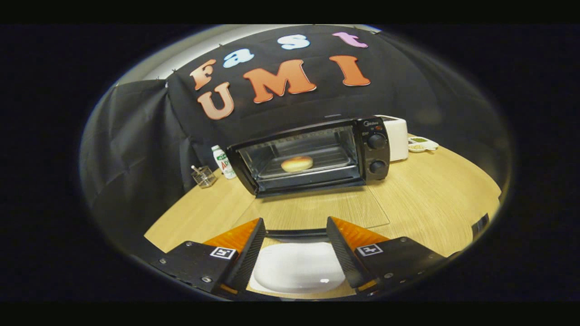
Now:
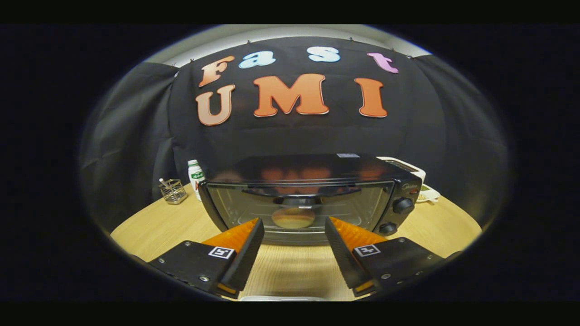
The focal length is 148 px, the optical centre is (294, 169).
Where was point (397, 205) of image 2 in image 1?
[369, 140]
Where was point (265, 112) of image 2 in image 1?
[263, 98]
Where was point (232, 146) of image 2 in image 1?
[243, 133]
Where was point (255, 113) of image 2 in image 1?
[255, 100]
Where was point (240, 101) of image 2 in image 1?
[238, 93]
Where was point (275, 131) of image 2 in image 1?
[276, 112]
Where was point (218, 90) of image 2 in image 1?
[215, 89]
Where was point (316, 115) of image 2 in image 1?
[307, 92]
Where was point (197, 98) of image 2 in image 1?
[199, 100]
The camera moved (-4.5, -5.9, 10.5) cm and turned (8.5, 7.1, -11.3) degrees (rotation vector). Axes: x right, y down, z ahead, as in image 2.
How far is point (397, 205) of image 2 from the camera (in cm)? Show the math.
Match in image 1: (369, 140)
Lens distortion: too large to triangulate
Depth ≈ 18.0 cm
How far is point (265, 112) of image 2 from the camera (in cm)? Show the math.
Match in image 1: (263, 98)
Lens distortion: too large to triangulate
Depth ≈ 68.5 cm
